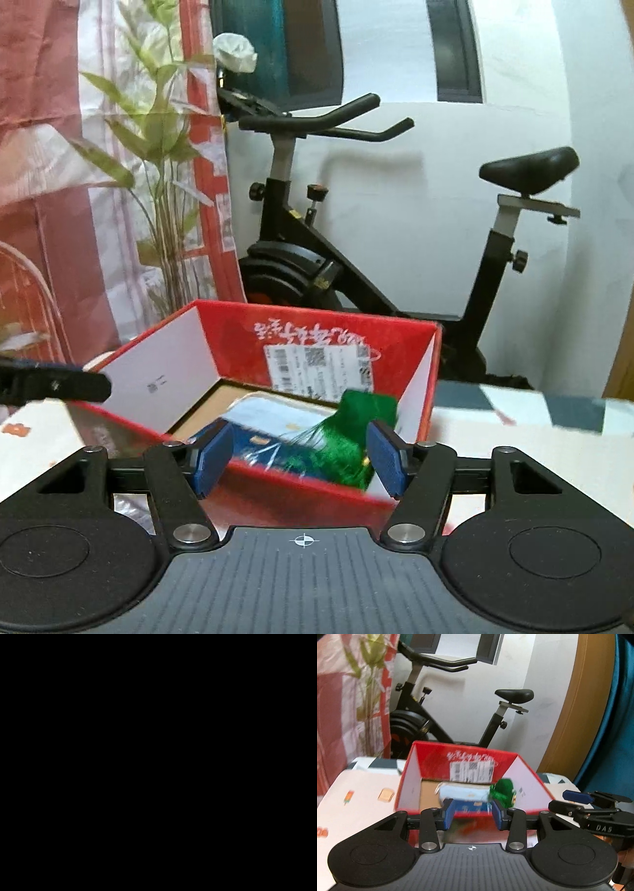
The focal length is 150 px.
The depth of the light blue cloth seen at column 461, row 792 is 40.7 centimeters.
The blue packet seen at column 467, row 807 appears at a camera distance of 31.1 centimeters.
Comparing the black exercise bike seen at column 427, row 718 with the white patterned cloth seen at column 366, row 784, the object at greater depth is the black exercise bike.
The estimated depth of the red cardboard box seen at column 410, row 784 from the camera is 28.0 centimeters.
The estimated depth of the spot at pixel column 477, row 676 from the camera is 97.6 centimeters.
